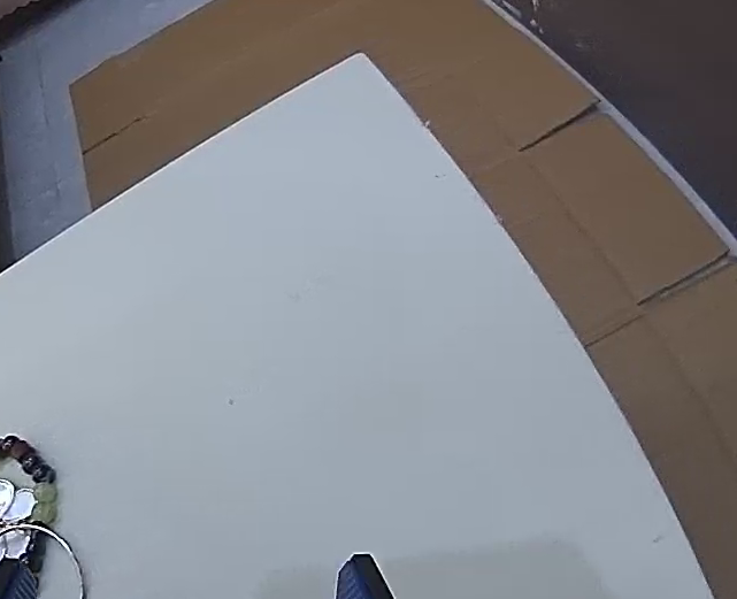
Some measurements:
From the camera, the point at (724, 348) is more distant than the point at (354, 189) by 39.0 cm.
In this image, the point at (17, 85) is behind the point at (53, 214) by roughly 29.1 cm.
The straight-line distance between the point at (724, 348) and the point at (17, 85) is 139.4 cm.
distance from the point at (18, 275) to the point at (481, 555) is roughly 23.9 cm
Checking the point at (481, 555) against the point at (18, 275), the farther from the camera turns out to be the point at (18, 275).
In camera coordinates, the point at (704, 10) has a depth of 55.6 cm.
